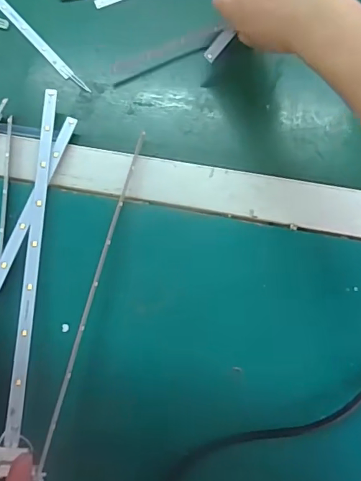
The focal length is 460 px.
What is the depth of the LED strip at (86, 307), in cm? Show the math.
Edge pixels: (142, 131), (37, 477)
Real span ≈ 27.8 cm
Span in the image = √((142 - 37)² + (477 - 131)²) = 362 px
Distance = focal length · real span / span in the image = 460 · 27.8 / 362 = 35.3 cm
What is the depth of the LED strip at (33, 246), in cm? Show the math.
Edge pixels: (51, 89), (10, 447)
Real span ≈ 28.2 cm
Span in the image = √((51 - 10)² + (447 - 89)²) = 360 px
Distance = focal length · real span / span in the image = 460 · 28.2 / 360 = 36.0 cm
